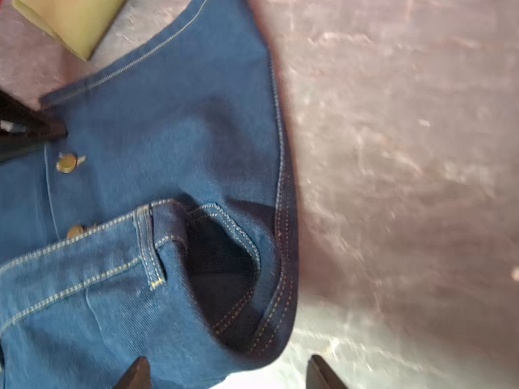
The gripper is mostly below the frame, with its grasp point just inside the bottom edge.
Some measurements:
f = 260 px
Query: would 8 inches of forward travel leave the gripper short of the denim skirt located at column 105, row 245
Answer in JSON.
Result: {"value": false}
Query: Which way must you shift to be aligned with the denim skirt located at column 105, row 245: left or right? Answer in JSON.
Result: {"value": "left"}
